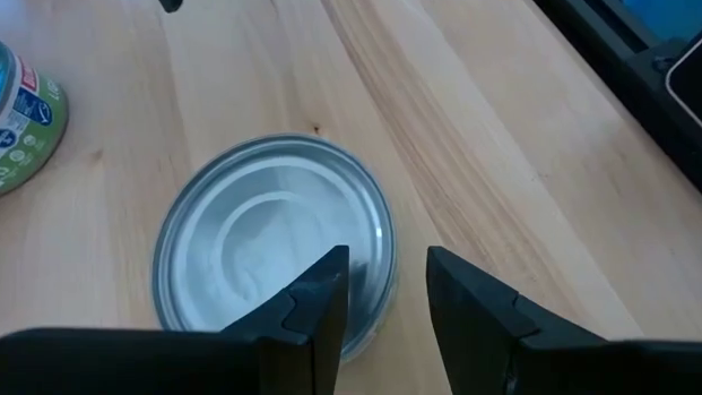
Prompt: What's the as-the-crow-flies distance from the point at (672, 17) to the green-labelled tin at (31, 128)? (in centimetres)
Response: In the real scene, the point at (672, 17) and the green-labelled tin at (31, 128) are separated by 30.7 centimetres, point to point.

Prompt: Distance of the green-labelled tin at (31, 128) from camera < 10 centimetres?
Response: Nope.

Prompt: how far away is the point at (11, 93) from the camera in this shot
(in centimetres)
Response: The range from the camera to the point at (11, 93) is 18.1 centimetres.

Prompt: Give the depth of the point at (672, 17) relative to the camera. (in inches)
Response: The z-distance from the camera to the point at (672, 17) is 6.1 inches.

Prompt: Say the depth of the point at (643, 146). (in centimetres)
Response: The estimated depth of the point at (643, 146) from the camera is 14.0 centimetres.

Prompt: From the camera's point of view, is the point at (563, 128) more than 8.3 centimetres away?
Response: Yep.

